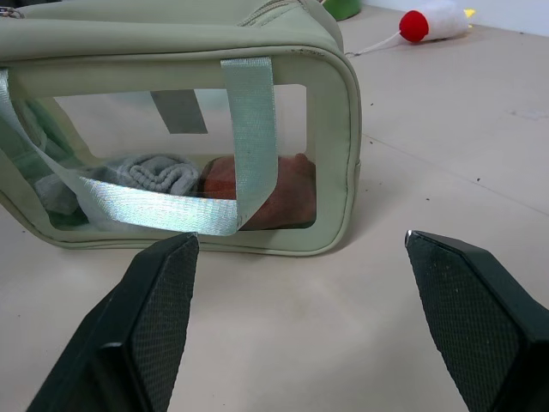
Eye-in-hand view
Query: depth check: pixel (467, 251) beyond pixel (21, 87)? Answer in JSON.
Result: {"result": false}
Query: Tell me how far into the scene pixel (280, 215) sits, measured from the camera. Answer in cm. A rough figure will do. Answer in JSON.
Result: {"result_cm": 23}
Query: Depth of pixel (157, 293) from the viewer, in cm? A rough figure will do. Answer in JSON.
Result: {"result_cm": 7}
Query: Depth to pixel (473, 39), please. Answer in cm. A rough figure will do. Answer in JSON.
Result: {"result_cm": 52}
Query: Estimate the camera's range to pixel (237, 251). Answer in cm. A rough figure will do. Answer in JSON.
Result: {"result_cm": 25}
Query: Where along the depth axis is pixel (108, 299), counting from the camera, in cm? A rough figure will do. Answer in JSON.
Result: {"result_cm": 7}
Query: Next, the distance between pixel (21, 87) and pixel (237, 251). Answer in cm. A rough figure will do. Answer in JSON.
Result: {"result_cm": 16}
